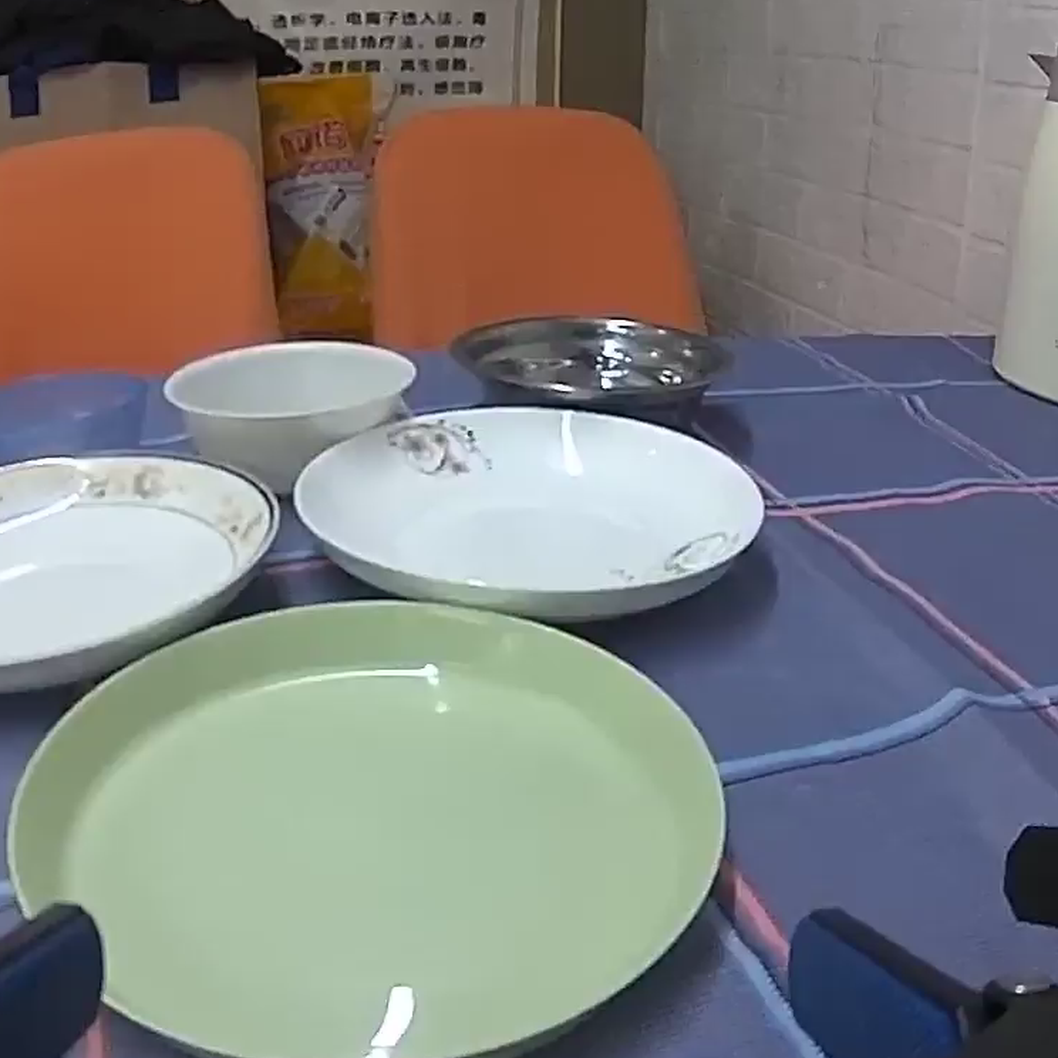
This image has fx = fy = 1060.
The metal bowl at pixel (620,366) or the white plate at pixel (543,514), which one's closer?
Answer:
the white plate
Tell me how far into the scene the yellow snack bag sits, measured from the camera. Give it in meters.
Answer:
1.280m
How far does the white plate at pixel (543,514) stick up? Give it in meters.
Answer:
0.028m
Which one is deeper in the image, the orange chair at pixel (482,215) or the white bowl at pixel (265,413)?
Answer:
the orange chair
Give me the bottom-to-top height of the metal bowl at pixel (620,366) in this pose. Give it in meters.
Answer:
0.041m
